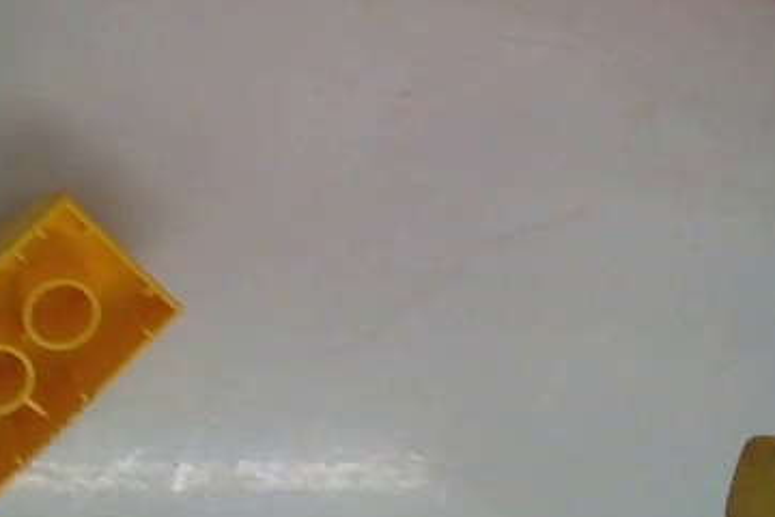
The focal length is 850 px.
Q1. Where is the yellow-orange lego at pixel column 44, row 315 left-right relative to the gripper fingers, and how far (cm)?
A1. 4.6 to the left

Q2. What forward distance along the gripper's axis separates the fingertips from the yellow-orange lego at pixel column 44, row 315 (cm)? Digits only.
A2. 5.5

